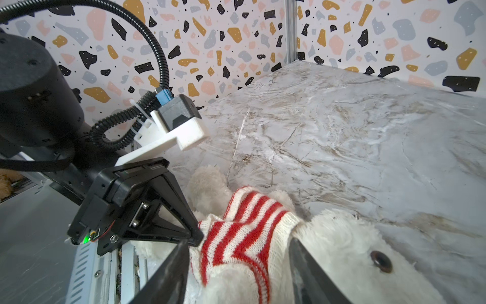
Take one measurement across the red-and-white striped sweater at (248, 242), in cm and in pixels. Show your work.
True size ≈ 9.4 cm
Edge pixels: (199, 226), (284, 255)
Size in pixels = √((284 - 199)² + (255 - 226)²) = 90 px
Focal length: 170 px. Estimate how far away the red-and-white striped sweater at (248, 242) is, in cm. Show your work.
Depth = focal length × true size / size in pixels = 170 × 9.4 / 90 = 17.8 cm
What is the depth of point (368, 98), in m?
0.442
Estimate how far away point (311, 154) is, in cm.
35.7
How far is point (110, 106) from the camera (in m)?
0.558
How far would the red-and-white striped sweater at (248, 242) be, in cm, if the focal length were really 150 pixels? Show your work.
Depth = focal length × true size / size in pixels = 150 × 9.4 / 90 = 15.7 cm
